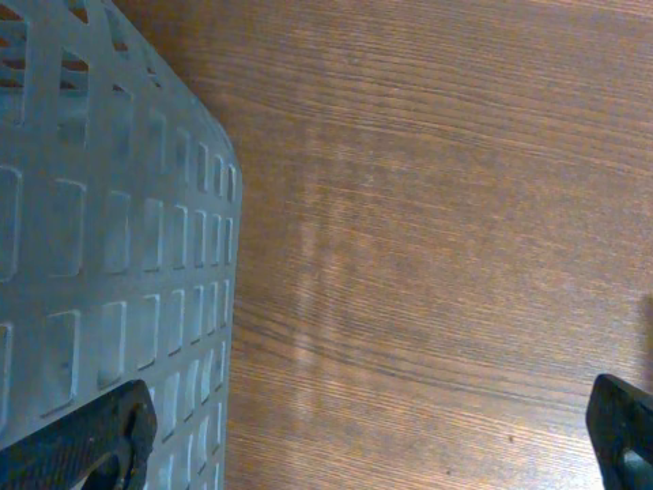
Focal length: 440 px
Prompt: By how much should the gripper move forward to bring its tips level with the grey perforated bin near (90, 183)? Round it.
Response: 2 in

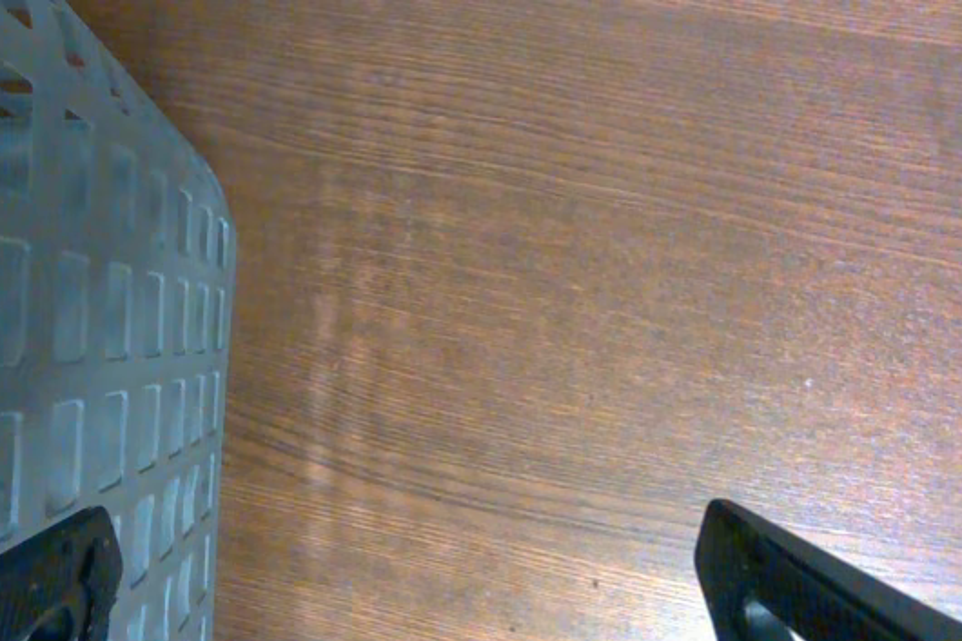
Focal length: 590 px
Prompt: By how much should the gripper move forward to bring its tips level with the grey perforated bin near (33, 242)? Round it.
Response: 2 in

